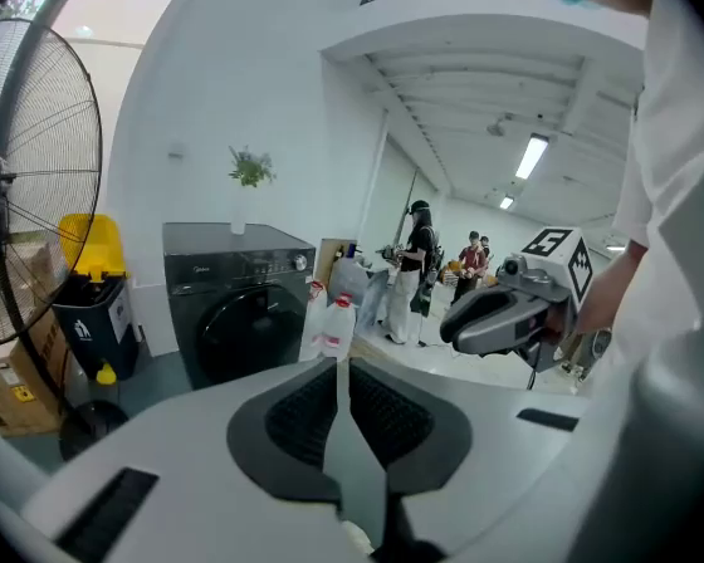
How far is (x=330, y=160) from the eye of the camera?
1529 mm

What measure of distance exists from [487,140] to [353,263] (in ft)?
8.418

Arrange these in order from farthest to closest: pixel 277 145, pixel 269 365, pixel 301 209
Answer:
1. pixel 301 209
2. pixel 277 145
3. pixel 269 365

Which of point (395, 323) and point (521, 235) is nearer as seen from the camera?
point (395, 323)

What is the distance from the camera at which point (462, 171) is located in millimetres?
3382

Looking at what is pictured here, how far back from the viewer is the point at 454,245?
475.6 cm

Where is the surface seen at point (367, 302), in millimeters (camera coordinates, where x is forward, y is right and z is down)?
(2049, 170, 226)

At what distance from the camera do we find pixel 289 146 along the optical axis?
1.180 meters

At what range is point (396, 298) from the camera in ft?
6.973

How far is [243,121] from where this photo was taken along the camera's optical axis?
85.2 cm

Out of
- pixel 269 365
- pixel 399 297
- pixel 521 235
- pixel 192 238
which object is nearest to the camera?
pixel 192 238

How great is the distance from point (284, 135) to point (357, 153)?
91.6 cm

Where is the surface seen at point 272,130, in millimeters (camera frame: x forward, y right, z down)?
(1020, -551, -1044)

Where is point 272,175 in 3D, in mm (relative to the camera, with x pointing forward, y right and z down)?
(714, -348, -461)

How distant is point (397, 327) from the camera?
7.216 ft

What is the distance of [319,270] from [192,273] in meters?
1.568

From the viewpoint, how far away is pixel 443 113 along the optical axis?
5.697 feet

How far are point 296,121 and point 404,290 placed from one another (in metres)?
1.898

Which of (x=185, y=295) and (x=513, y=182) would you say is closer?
(x=185, y=295)

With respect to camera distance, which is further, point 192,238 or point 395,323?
point 395,323

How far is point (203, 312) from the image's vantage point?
0.521 metres

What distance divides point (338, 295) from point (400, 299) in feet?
2.288

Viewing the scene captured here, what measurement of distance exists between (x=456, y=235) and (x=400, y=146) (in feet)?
10.102
